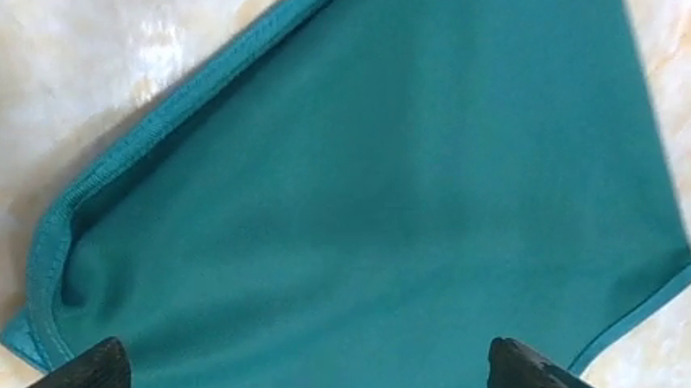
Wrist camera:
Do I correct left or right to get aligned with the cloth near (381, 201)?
Right
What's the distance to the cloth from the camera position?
Roughly 24.3 centimetres
